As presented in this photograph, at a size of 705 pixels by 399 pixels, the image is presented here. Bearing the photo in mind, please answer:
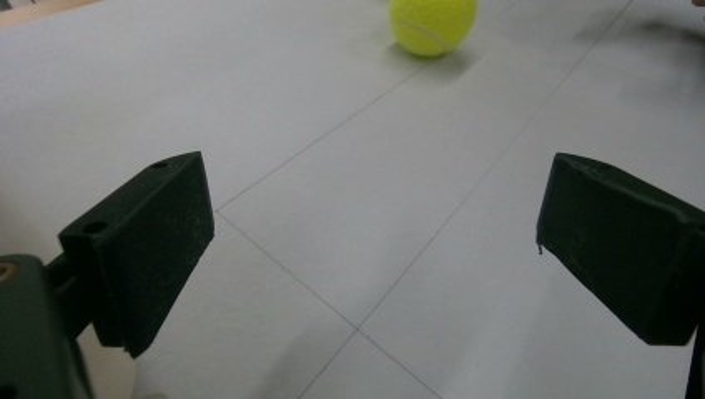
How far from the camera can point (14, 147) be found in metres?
0.20

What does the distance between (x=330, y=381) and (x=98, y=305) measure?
0.290 ft

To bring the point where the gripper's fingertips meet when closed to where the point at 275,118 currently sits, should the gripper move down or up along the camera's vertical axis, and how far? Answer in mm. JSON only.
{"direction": "up", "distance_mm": 47}

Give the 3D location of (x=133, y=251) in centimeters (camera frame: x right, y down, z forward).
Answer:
(-4.0, 1.0, 6.6)

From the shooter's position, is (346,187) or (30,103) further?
(30,103)

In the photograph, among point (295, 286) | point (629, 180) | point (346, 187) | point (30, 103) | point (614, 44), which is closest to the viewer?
point (629, 180)

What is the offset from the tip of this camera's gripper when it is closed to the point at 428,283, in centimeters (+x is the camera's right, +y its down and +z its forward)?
(2.8, 4.1, 4.9)

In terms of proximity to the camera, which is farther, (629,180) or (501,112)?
(501,112)

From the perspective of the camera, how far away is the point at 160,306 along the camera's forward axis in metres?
0.07

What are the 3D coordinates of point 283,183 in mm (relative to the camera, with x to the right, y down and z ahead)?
(-37, -9, 193)

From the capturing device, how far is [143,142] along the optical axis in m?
0.21

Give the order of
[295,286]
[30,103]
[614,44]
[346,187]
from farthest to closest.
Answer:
1. [614,44]
2. [30,103]
3. [346,187]
4. [295,286]

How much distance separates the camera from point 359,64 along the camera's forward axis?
0.28 metres

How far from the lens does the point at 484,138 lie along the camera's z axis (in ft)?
0.75

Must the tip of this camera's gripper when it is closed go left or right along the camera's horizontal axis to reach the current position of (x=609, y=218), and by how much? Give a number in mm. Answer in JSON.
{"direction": "right", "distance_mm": 47}

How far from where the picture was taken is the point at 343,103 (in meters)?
0.25

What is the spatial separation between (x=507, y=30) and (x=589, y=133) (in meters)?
0.16

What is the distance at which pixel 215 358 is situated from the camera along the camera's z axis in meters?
0.13

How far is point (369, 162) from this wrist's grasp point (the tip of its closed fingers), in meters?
0.10

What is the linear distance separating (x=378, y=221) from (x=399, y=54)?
0.592ft

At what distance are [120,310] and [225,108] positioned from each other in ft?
0.64

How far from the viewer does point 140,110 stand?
0.758ft

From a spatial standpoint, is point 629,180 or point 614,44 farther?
point 614,44

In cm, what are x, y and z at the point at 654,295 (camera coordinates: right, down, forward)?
(5.4, 1.7, 6.4)

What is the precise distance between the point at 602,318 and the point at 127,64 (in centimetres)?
33.5

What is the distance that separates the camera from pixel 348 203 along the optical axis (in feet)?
0.61

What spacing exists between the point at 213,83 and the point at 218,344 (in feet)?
0.62
